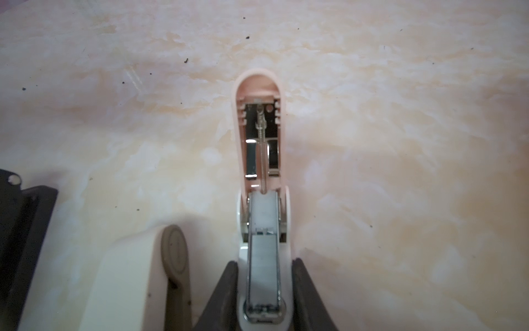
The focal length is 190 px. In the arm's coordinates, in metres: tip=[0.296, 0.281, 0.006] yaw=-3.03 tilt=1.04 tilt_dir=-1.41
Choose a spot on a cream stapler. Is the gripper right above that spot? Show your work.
Cream stapler: pixel (128, 272)
Going straight down, the gripper lands at: (261, 271)
Gap right in the image ~ -0.050 m
Gap up in the image ~ -0.001 m
Image right, in the arm's axes = (cos(yaw), sin(yaw)) = (cos(-3.03), sin(-3.03)) = (-0.994, -0.111)
Image up, in the arm's axes = (-sin(yaw), cos(yaw)) = (0.111, -0.994)
Move = gap right * image right + gap up * image up = -0.050 * (-0.994, -0.111) + (-0.001) * (0.111, -0.994) = (0.050, 0.007) m
New position = tip + move = (0.296, 0.281) + (0.050, 0.007) = (0.346, 0.288) m
Length of the move = sqrt(0.050**2 + 0.007**2) = 0.050 m
Lined up (within 0.02 m)? 0.050 >= 0.02, so no
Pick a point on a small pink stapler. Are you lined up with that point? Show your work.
Small pink stapler: pixel (258, 83)
Going straight down, the gripper lands at: (261, 271)
Gap right in the image ~ 0.005 m
Gap up in the image ~ 0.054 m
Image right, in the arm's axes = (cos(yaw), sin(yaw)) = (cos(-3.03), sin(-3.03)) = (-0.994, -0.111)
Image up, in the arm's axes = (-sin(yaw), cos(yaw)) = (0.111, -0.994)
Move = gap right * image right + gap up * image up = 0.005 * (-0.994, -0.111) + 0.054 * (0.111, -0.994) = (0.001, -0.054) m
New position = tip + move = (0.296, 0.281) + (0.001, -0.054) = (0.297, 0.227) m
Length of the move = sqrt(0.001**2 + (-0.054)**2) = 0.054 m
Lined up (within 0.02 m)? 0.054 >= 0.02, so no
